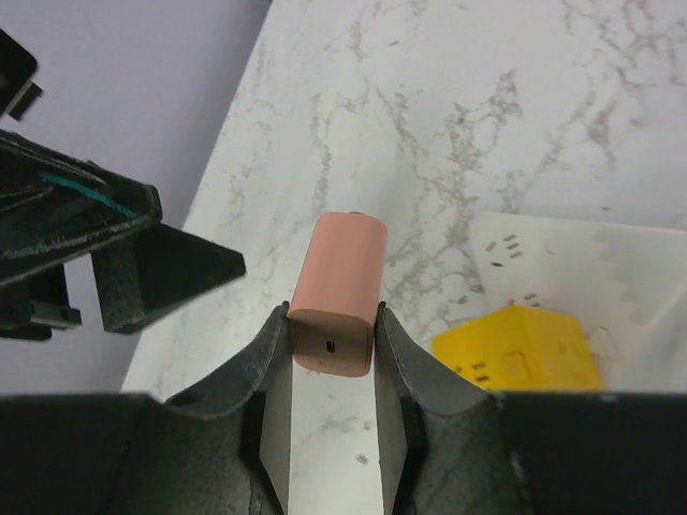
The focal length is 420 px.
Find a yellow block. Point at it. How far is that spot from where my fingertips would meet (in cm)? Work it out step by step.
Where the fingertips would meet: pixel (336, 317), depth ~ 14.9 cm
Yellow block: pixel (521, 348), depth ~ 19.3 cm
Ahead = object depth - fingertip depth = 19.3 - 14.9 = 4.4 cm
Right of the fingertips ~ 8.5 cm
Down from the fingertips ~ 2.1 cm
Distance = sqrt(ahead**2 + right**2 + down**2) = sqrt(4.4**2 + 8.5**2 + 2.1**2) = 9.8 cm
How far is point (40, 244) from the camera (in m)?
0.13
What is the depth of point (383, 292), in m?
0.37
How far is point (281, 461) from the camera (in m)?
0.09
